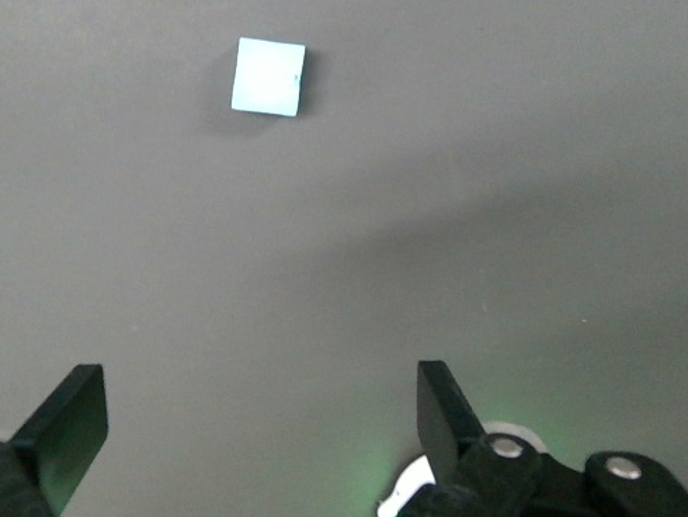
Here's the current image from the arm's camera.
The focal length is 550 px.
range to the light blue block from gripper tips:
14.2 inches
